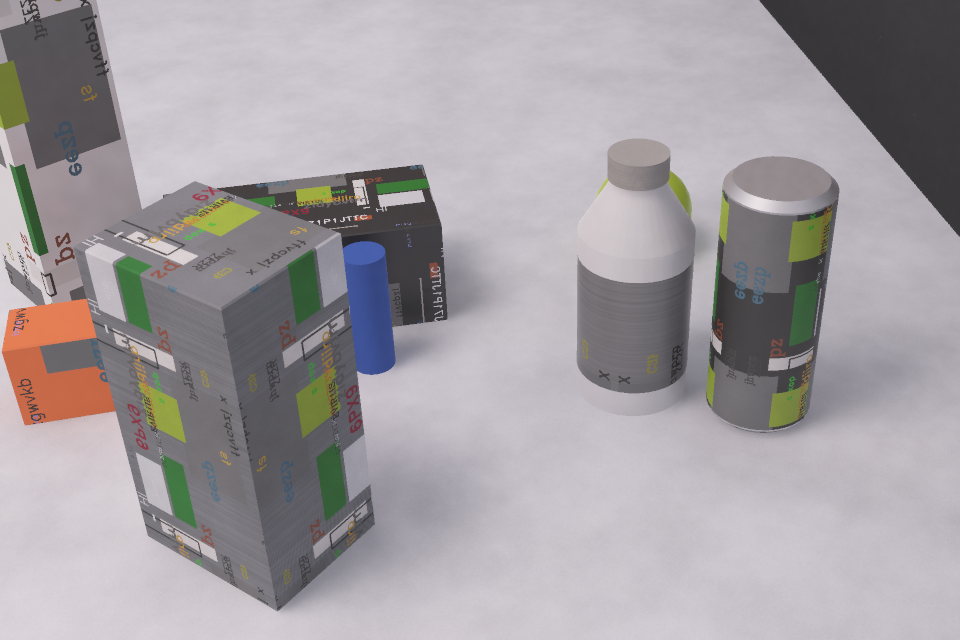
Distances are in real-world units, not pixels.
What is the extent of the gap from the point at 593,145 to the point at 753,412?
0.342 m

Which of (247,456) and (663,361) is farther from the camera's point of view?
(663,361)

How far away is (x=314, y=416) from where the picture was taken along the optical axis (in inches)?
20.56

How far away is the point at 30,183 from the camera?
692 millimetres

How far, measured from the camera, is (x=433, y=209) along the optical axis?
707 millimetres

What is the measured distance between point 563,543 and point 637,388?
0.338ft

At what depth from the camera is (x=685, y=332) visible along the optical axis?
0.636 metres

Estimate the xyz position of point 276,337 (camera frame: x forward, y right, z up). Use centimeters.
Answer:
(48.6, -8.0, -0.7)

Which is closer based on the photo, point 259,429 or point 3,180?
point 259,429

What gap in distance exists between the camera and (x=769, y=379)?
23.99 inches

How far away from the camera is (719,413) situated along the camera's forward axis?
2.089ft

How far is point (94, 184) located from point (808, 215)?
1.331 feet

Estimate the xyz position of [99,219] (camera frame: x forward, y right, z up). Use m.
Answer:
(0.731, -0.224, 0.059)

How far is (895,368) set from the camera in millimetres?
674

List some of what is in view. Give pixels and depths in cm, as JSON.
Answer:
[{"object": "can", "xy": [769, 291], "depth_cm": 58.1}, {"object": "box", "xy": [234, 385], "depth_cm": 47.5}]

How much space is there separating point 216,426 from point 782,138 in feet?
1.817

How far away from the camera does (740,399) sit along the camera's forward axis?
2.039ft

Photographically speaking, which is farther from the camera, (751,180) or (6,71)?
(6,71)
